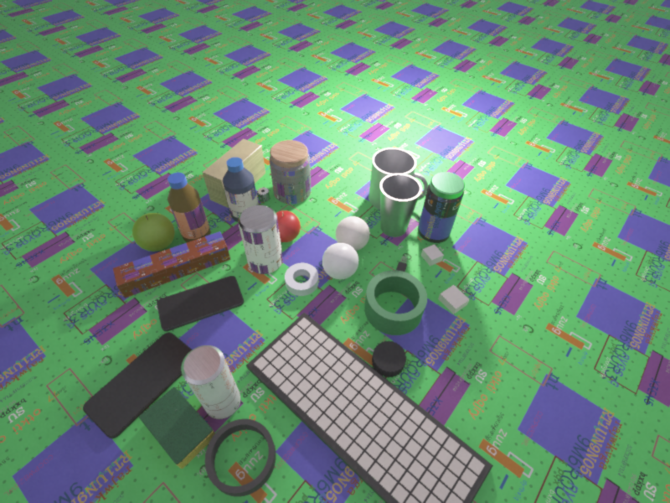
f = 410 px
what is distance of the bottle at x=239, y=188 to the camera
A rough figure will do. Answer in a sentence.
The depth at the bottle at x=239, y=188 is 31 inches.

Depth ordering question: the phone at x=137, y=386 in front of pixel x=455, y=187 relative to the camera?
Yes

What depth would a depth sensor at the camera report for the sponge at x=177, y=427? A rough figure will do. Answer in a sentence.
The camera is separated from the sponge at x=177, y=427 by 22 inches.

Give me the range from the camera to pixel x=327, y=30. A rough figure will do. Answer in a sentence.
The depth of pixel x=327, y=30 is 58 inches.

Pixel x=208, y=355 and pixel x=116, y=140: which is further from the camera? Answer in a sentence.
Seen from the camera, of pixel x=208, y=355 and pixel x=116, y=140 the further one is pixel x=116, y=140.

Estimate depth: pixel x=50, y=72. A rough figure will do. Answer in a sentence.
Relative to the camera, pixel x=50, y=72 sits at a depth of 49 inches.

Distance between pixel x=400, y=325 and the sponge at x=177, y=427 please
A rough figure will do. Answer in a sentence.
The vector from pixel x=400, y=325 to the sponge at x=177, y=427 has a length of 14 inches.

